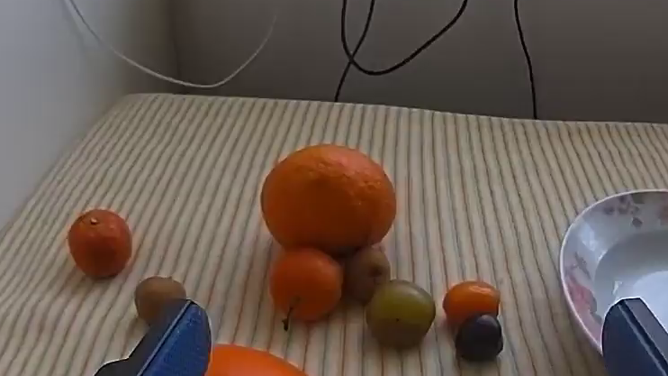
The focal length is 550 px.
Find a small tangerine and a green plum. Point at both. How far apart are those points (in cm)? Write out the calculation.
Small tangerine: at (470, 299), depth ≈ 26.7 cm
Green plum: at (400, 314), depth ≈ 25.2 cm
Difference across the image ≈ 3.5 cm
Depth difference = 26.7 - 25.2 = 1.5 cm
Total distance = √(difference across the image² + depth difference²) = √(3.5² + 1.5²) = 3.8 cm
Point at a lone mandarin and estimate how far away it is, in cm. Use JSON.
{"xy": [100, 243], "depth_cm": 26.9}
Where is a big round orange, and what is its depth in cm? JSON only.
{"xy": [329, 199], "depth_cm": 27.1}
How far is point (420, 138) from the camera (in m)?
0.418
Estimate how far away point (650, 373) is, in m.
0.083
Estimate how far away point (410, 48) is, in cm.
56.0
